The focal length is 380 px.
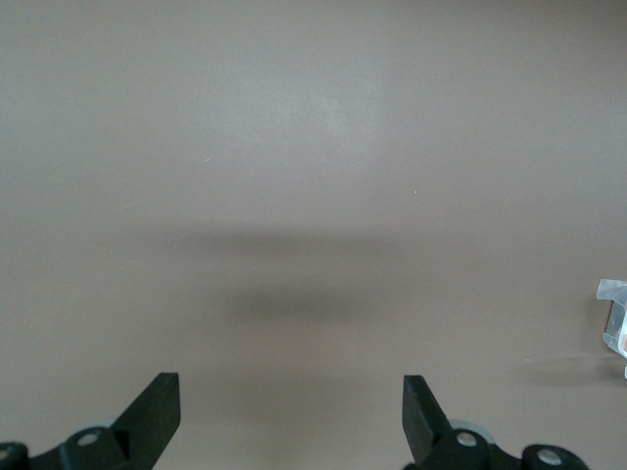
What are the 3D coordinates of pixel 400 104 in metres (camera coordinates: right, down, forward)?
(0.106, -0.171, 0.480)

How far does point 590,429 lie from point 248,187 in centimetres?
64.1

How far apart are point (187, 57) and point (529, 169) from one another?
46.2 cm

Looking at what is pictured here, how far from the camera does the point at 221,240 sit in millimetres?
501

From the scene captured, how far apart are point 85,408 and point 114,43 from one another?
491 mm

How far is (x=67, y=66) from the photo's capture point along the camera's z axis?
0.451m

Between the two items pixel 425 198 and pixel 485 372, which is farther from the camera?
pixel 485 372

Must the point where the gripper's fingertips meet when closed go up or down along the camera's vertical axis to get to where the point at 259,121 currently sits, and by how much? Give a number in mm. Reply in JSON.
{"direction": "up", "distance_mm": 209}

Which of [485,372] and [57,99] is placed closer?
[57,99]

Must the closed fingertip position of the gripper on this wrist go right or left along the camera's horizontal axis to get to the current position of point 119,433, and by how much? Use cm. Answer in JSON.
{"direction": "left", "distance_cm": 4.9}

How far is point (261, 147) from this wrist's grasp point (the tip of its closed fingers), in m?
0.369

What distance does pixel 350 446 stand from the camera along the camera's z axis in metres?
0.573

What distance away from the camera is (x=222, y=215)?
49.5cm

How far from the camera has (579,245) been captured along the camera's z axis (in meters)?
0.530

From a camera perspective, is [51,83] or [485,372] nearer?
[51,83]

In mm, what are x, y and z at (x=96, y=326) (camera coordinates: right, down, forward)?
(-300, 119, 514)

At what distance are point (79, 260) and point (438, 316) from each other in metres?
0.494

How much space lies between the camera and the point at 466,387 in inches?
22.20

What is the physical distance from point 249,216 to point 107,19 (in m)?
0.285

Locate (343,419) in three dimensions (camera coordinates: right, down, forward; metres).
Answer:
(0.040, 0.269, 0.563)

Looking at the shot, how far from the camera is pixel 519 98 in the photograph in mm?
487

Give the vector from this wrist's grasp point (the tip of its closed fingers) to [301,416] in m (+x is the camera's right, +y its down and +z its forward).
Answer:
(-0.012, 0.200, 0.394)

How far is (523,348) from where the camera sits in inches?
21.94

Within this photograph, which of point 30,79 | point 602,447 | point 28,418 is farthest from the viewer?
point 602,447

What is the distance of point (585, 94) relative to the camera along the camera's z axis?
0.490m

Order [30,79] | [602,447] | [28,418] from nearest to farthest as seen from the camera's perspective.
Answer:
[30,79] < [28,418] < [602,447]

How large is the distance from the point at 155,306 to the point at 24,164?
0.784ft
